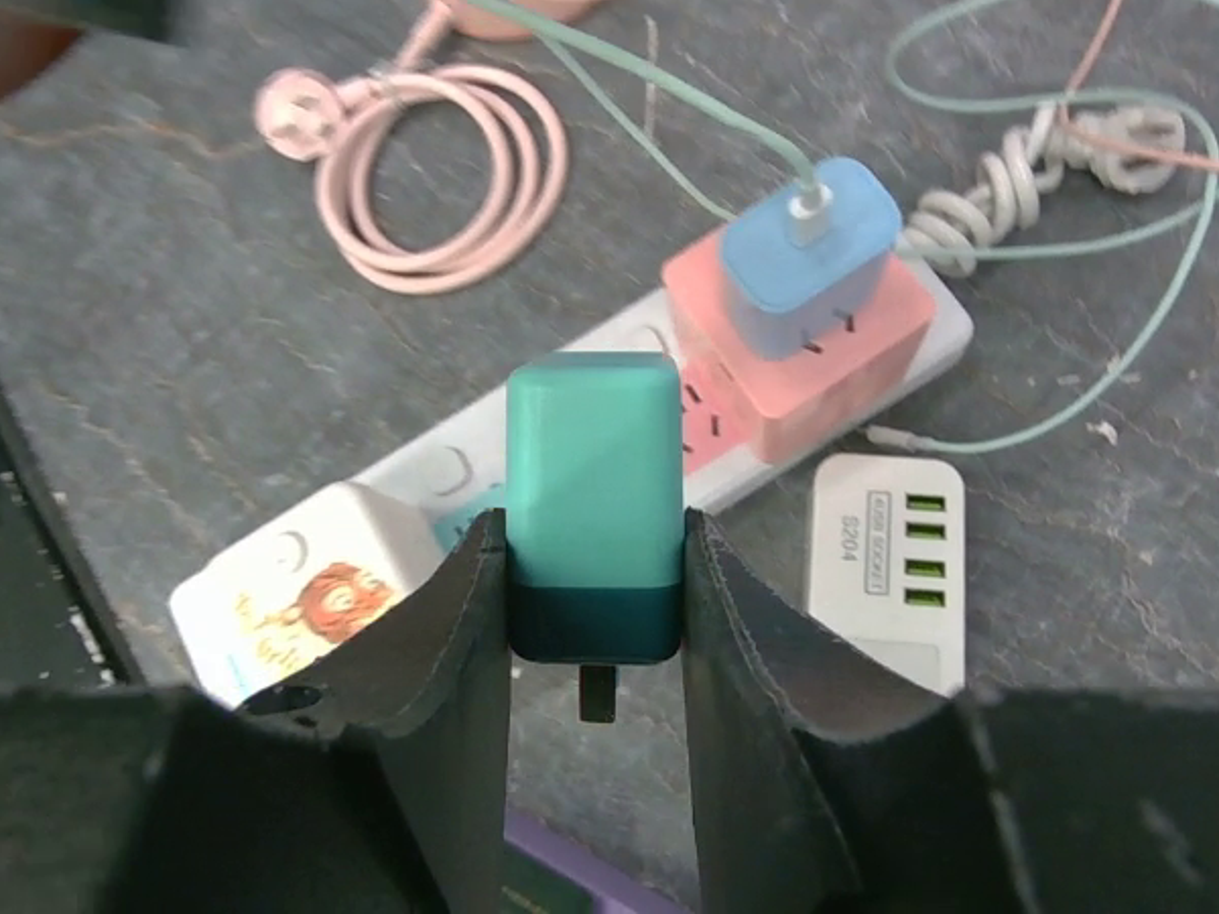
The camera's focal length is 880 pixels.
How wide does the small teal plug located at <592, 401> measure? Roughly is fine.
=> about 1 inch
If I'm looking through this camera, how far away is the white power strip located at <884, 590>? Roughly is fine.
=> about 11 inches
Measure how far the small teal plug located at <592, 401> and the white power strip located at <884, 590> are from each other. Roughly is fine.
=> about 8 inches
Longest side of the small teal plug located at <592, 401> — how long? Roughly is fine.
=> about 2 inches
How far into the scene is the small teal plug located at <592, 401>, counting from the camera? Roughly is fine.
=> about 5 inches
